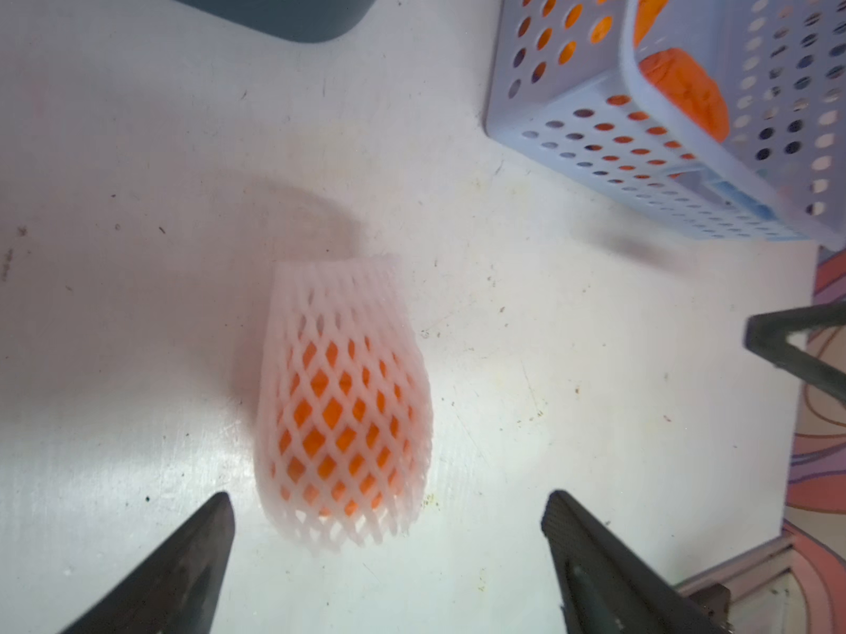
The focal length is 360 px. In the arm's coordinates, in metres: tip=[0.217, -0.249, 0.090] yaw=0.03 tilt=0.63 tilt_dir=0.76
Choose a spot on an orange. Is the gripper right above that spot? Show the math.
Orange: at (330, 439)
Going straight down, the gripper lands at: (360, 479)
Gap right in the image ≈ -0.009 m
Gap up in the image ≈ 0.013 m
Image right, in the arm's axes = (cos(yaw), sin(yaw)) = (cos(0.03), sin(0.03)) = (1.000, 0.030)
Image up, in the arm's axes = (-sin(yaw), cos(yaw)) = (-0.030, 1.000)
Move = gap right * image right + gap up * image up = -0.009 * (1.000, 0.030) + 0.013 * (-0.030, 1.000) = (-0.009, 0.013) m
Target = tip + move = (0.217, -0.249) + (-0.009, 0.013) = (0.208, -0.236) m
Length of the move = sqrt((-0.009)^2 + 0.013^2) = 0.016 m
Lined up (within 0.02 m)? 0.016 < 0.02, so yes
